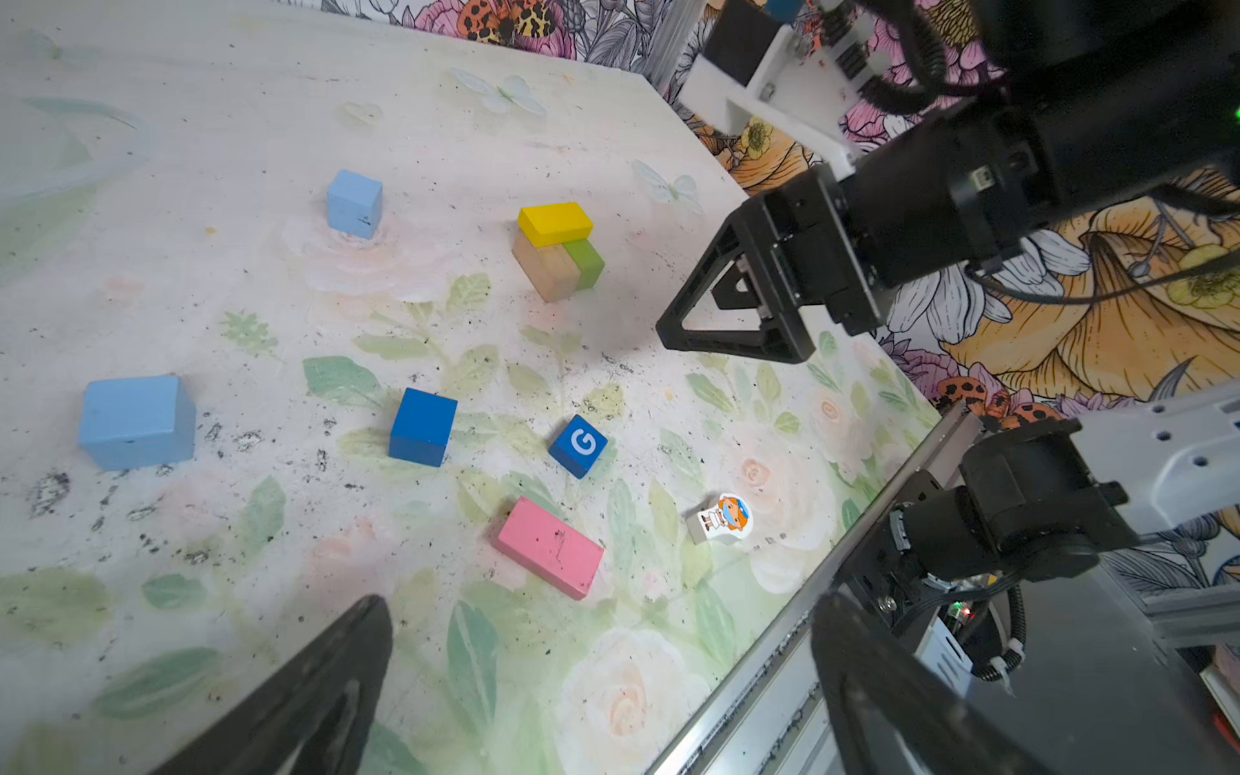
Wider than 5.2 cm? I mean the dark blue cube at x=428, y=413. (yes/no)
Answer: no
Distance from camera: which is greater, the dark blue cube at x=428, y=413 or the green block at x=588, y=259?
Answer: the green block
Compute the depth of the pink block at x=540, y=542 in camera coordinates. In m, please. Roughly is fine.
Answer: roughly 0.25 m
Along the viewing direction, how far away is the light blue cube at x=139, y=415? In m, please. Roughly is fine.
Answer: roughly 0.20 m
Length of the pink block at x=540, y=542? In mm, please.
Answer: roughly 60 mm
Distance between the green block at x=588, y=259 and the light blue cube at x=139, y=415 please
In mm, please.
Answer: roughly 294 mm
